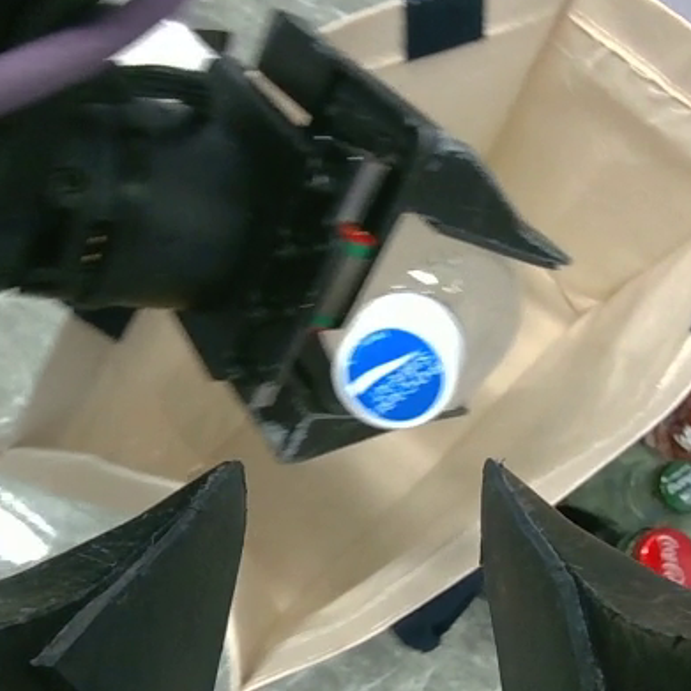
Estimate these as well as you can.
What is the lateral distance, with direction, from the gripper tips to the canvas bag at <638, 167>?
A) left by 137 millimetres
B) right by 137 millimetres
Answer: B
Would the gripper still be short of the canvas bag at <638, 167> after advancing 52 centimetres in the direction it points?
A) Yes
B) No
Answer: B
